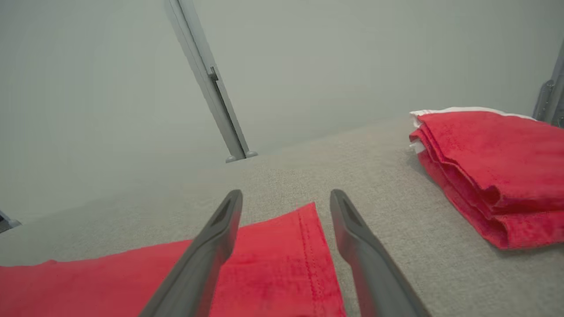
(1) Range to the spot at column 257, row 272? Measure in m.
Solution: 0.16 metres.
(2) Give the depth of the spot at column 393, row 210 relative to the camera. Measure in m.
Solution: Looks like 0.19 metres.
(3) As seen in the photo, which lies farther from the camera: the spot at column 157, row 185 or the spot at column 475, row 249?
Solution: The spot at column 157, row 185, by depth.
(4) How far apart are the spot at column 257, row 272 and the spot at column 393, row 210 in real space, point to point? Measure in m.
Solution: I'd say 0.13 metres.
